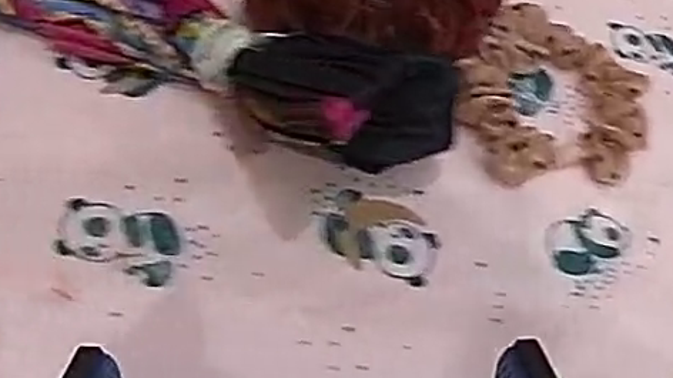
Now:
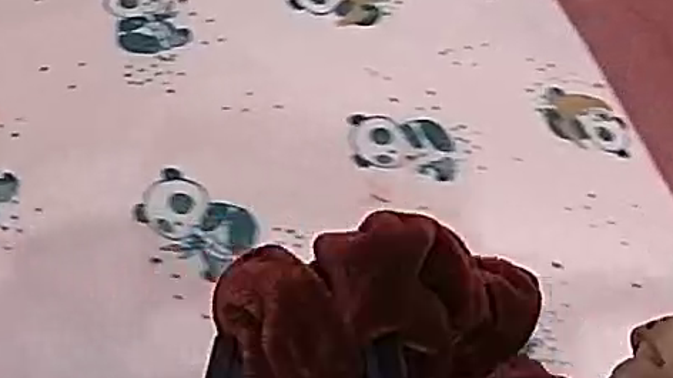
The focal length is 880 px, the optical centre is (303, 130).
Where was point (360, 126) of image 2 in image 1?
[617, 30]
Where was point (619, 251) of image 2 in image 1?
out of view
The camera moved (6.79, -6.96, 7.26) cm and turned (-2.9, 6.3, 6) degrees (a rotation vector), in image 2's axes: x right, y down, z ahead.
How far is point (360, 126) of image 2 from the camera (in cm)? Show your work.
Same point in image 1: (617, 30)
Lens distortion: too large to triangulate
Depth ≈ 28.5 cm
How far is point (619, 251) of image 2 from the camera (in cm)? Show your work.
Same point in image 1: out of view, so can't triangulate
Depth ≈ 27.6 cm
